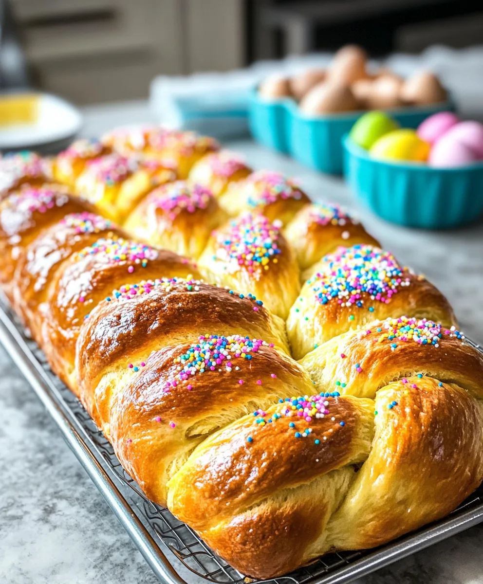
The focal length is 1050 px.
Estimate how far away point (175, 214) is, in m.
0.81
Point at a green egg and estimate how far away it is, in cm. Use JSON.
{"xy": [371, 128], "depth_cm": 98.0}
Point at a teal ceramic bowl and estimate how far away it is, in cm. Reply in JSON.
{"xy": [316, 129], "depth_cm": 104.7}
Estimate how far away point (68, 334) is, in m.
0.73
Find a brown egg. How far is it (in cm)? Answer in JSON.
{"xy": [328, 99], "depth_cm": 104.1}
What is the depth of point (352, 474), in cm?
62.8
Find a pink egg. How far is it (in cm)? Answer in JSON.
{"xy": [450, 154], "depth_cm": 92.8}
